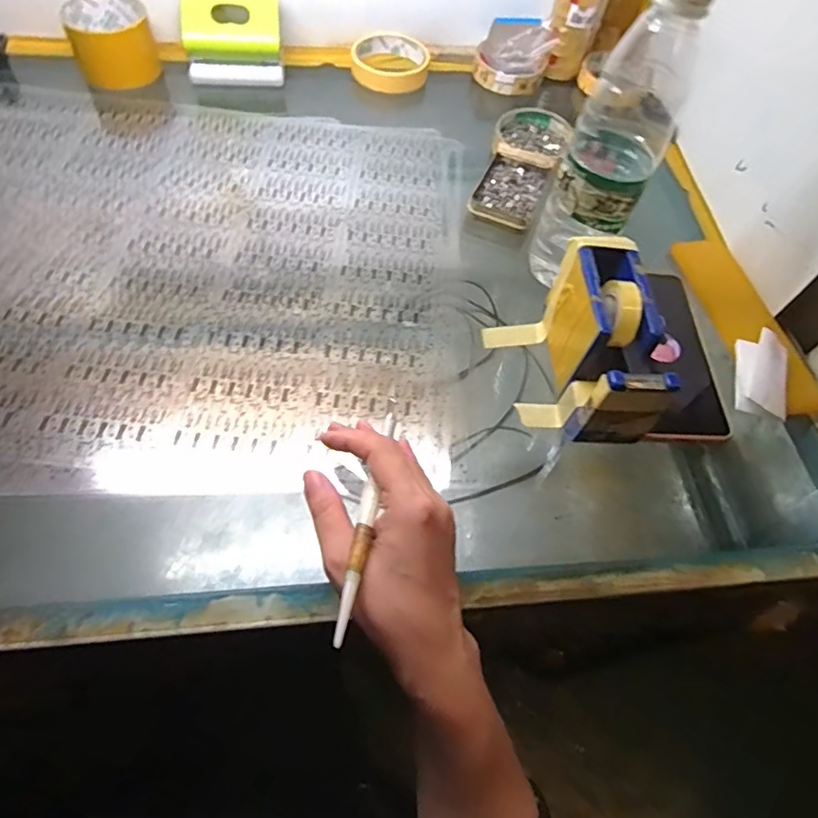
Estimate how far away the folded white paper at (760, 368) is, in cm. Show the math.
Edge pixels: (764, 327), (764, 415)
Physical size across the line of sight ~ 6.8 cm
Apparent size = 415 - 327 = 88 px
Focal length ~ 560 px
Distance from the camera = focal length * physical size / apparent size = 560 * 6.8 / 88 = 43.3 cm
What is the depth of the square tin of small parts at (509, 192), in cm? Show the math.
Edge pixels: (522, 161), (496, 224)
Physical size across the line of sight ~ 6.6 cm
Apparent size = sqrt((522 - 496)**2 + (224 - 161)**2) = 68 px
Distance from the camera = focal length * physical size / apparent size = 560 * 6.6 / 68 = 54.4 cm
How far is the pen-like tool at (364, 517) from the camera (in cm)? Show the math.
Edge pixels: (389, 413), (338, 649)
Physical size across the line of sight ~ 12.9 cm
Apparent size = sqrt((389 - 338)**2 + (649 - 413)**2) = 241 px
Distance from the camera = focal length * physical size / apparent size = 560 * 12.9 / 241 = 30.0 cm
